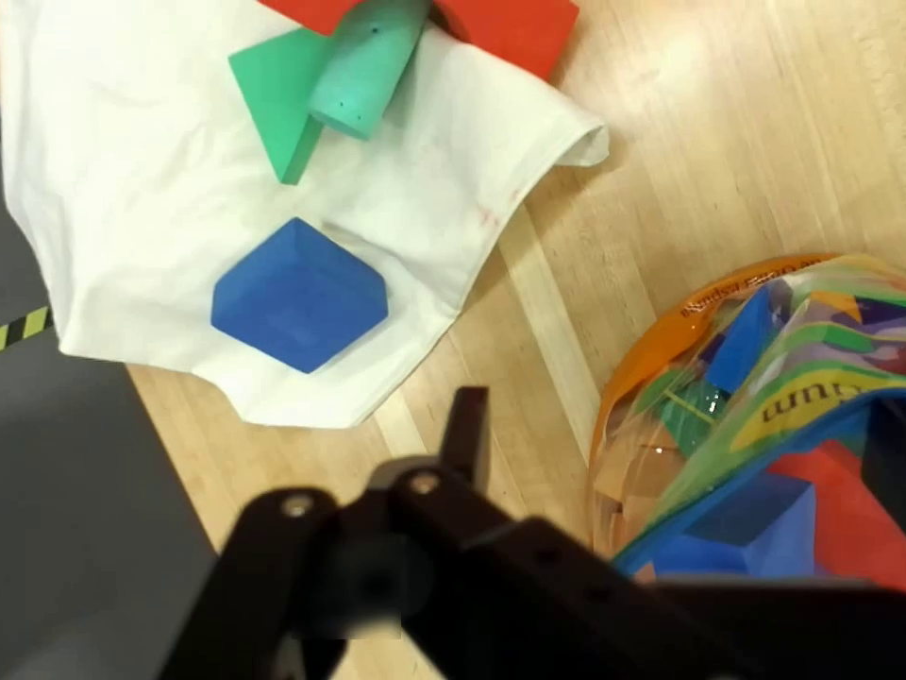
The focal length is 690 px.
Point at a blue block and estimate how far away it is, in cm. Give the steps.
Pixel: (298, 294)
Opposite edges: (240, 261), (356, 339)
Size in pixels = √((356 - 240)² + (339 - 261)²) = 140 px
Physical size ≈ 8.3 cm
Distance from the camera = focal length × physical size / size in pixels = 690 × 8.3 / 140 = 40.9 cm
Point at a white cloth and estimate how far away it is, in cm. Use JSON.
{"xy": [139, 217], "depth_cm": 42.1}
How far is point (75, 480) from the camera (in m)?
1.864
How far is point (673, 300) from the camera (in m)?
0.436
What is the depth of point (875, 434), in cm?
15.7
